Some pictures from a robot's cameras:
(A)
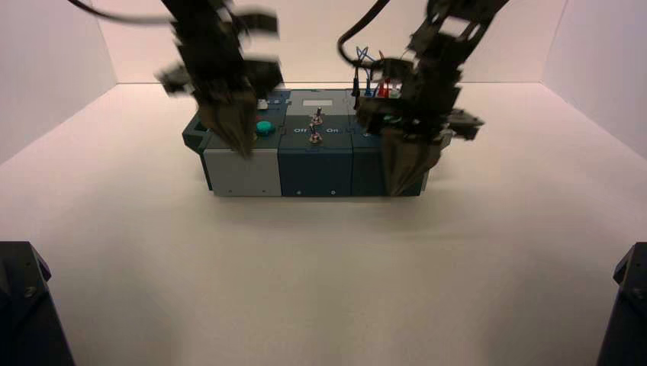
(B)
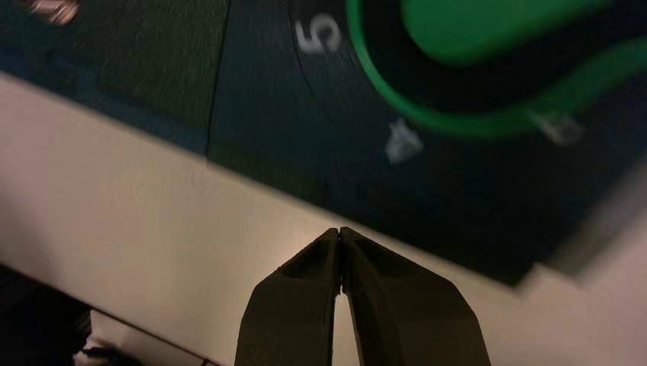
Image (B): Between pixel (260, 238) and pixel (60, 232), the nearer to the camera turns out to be pixel (260, 238).
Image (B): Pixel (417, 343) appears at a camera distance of 7 cm.
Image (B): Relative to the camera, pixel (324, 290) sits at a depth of 8 cm.
